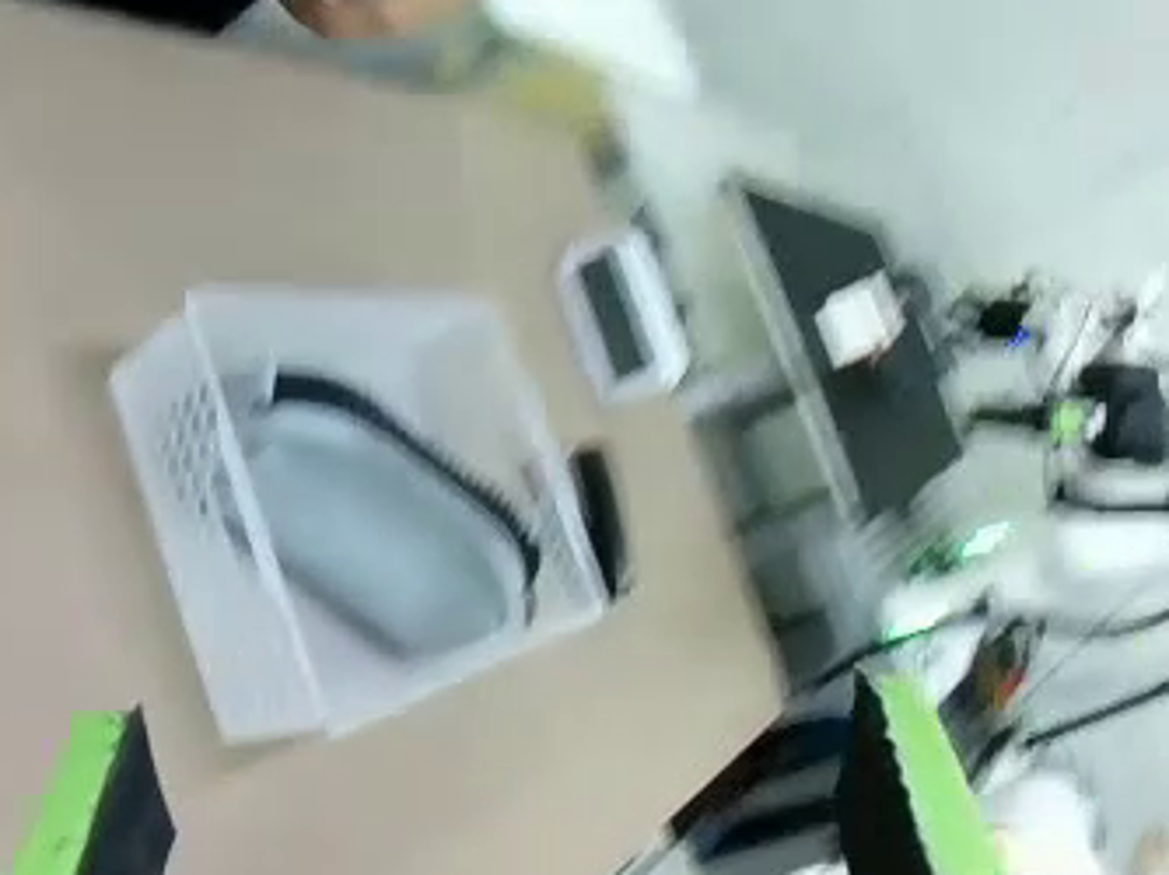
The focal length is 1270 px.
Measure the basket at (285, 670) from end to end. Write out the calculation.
True size ≈ 21.2 cm
Endpoints: (291, 293), (425, 694)
Size in the image = √((425 - 291)² + (694 - 293)²) = 423 px
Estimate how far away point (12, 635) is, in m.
0.515
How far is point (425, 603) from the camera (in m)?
0.599
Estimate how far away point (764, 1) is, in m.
3.223
